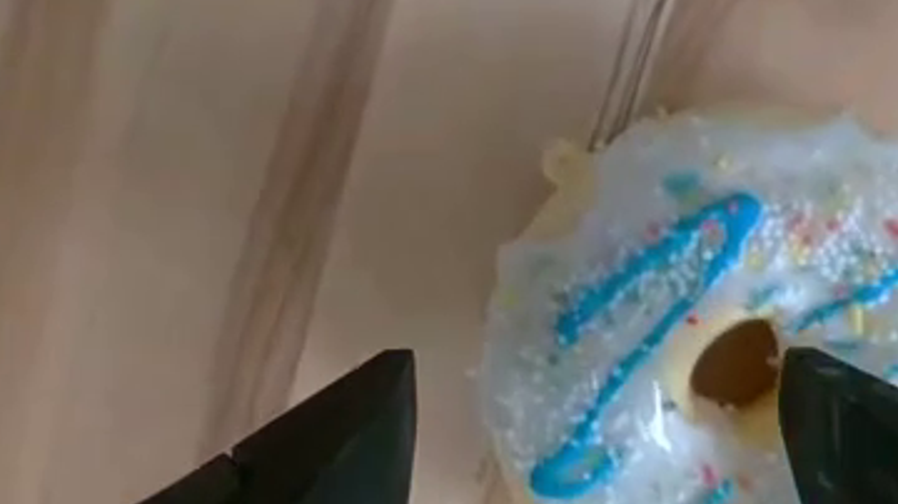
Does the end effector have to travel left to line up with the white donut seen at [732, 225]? No
